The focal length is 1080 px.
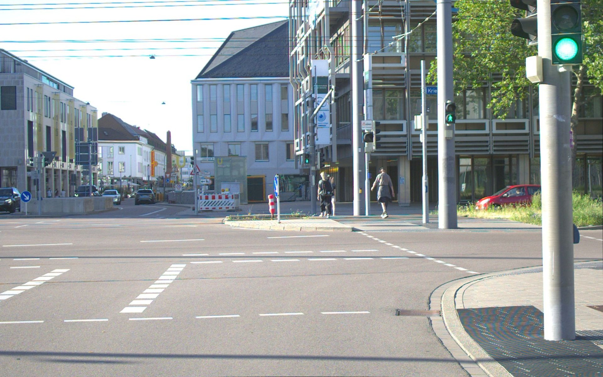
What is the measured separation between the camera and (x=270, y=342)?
9.95m

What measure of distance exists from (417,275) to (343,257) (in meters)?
3.66

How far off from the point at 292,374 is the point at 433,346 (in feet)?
6.12

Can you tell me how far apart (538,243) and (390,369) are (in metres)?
15.7

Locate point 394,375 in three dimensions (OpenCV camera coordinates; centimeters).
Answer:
(73, 145, 826)

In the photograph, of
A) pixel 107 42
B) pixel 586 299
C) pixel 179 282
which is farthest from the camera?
pixel 107 42

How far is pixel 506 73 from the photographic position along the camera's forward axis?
215 feet

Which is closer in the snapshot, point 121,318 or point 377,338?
point 377,338

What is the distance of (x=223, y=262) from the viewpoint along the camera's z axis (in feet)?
62.6

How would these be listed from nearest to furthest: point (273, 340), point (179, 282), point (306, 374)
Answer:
point (306, 374)
point (273, 340)
point (179, 282)

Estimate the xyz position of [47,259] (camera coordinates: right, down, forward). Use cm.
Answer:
(-474, 139, 2019)

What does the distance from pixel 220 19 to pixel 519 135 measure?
33.3 metres

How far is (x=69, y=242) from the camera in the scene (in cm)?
2477

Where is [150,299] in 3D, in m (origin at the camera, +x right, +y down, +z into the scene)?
(-1.86, 1.43, 13.42)

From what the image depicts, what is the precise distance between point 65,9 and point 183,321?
22567 millimetres

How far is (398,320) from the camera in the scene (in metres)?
11.5

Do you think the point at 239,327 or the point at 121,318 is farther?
the point at 121,318

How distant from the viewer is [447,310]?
1238 centimetres

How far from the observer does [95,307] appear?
12.6m

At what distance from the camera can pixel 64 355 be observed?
920 centimetres

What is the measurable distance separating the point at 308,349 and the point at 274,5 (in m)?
24.2

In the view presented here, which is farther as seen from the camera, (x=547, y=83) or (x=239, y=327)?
(x=547, y=83)

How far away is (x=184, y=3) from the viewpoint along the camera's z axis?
32489 mm
